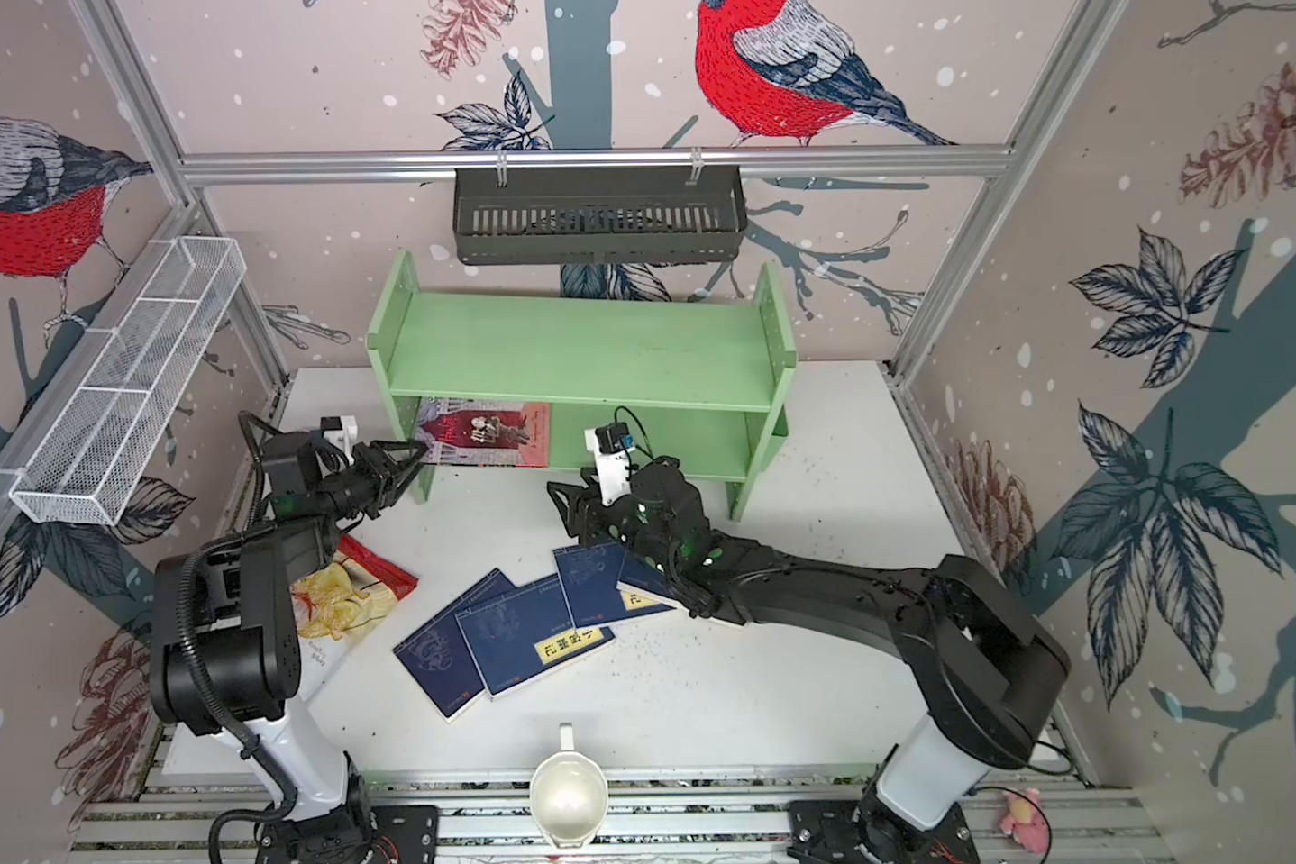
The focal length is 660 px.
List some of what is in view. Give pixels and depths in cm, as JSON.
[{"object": "white ceramic pitcher", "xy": [569, 790], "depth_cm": 76.6}, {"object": "pink small toy", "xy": [1022, 818], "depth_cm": 73.8}, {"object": "aluminium mounting rail", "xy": [1025, 836], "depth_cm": 72.9}, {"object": "leftmost blue book", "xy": [437, 656], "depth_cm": 87.6}, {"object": "white wire mesh tray", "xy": [104, 427], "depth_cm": 74.4}, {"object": "black hanging slotted basket", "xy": [503, 213], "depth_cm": 95.3}]
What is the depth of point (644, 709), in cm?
84.4
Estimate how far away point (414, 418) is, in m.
0.986
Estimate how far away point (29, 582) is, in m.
0.703
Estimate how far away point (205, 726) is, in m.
0.498
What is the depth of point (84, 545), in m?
0.783
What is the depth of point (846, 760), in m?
0.808
